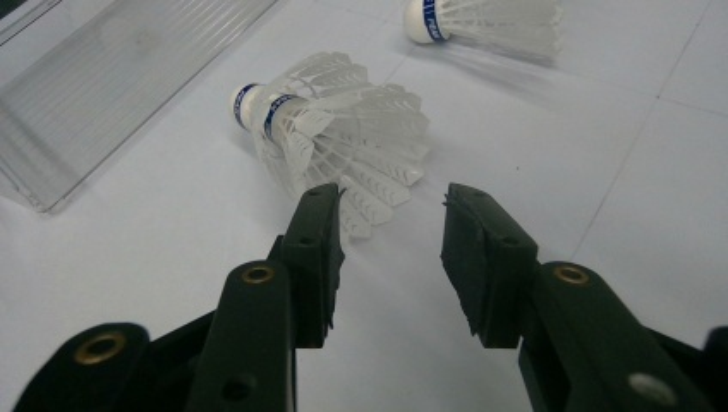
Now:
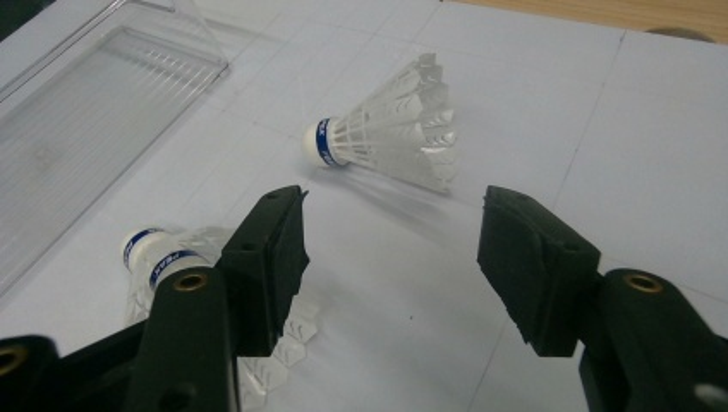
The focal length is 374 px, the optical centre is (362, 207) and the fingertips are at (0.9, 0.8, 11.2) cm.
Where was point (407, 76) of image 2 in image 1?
out of view
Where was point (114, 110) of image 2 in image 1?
[207, 3]
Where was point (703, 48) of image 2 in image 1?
out of view
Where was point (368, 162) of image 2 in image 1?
[472, 34]
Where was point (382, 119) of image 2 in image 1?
out of view
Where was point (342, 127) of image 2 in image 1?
[448, 3]
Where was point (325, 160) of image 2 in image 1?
[429, 30]
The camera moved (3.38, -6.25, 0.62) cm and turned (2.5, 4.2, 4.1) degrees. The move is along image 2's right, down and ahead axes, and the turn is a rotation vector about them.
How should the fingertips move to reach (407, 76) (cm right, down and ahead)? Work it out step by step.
Match in image 1: out of view, so can't triangulate
Estimated depth ~ 15.8 cm
Right of the camera = (x - centre x) * depth / focal length = (407 - 362) * 15.8 / 374 = 1.9 cm
Down from the camera = (y - centre y) * depth / focal length = (76 - 207) * 15.8 / 374 = -5.5 cm
From the fingertips = (right, down, depth) - fingertips = (1.9, -5.5, 15.8) - (0.9, 0.8, 11.2) = (1.0, -6.3, 4.6) cm
Is that point where the fingertips would close? no
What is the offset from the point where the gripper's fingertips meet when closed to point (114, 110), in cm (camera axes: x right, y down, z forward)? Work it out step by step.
Match in image 1: (207, 3)
Lens distortion: small
With the camera's turn undone = (207, 3) rotated by (-2.5, -4.2, -4.1) degrees = (164, 30)
Parallax in y = 30 - 110 = -80 px
Pixels from centre = 30 - 207 = -177 px
Depth = (focal length * move down - pixels from centre * move ahead) / parallax = (374 * (-6.25) - (-177) * 0.62) / (-80) = (-2337.5 - (-109.74)) / (-80) = -2227.76 / (-80) = 27.8 cm
Right of the camera ~ -18.6 cm
Down from the camera ~ -7.3 cm
From the fingertips = (right, down, depth) - fingertips = (-18.6, -7.3, 27.8) - (0.9, 0.8, 11.2) = (-19.5, -8.1, 16.6) cm
Is that point where the fingertips would close? no
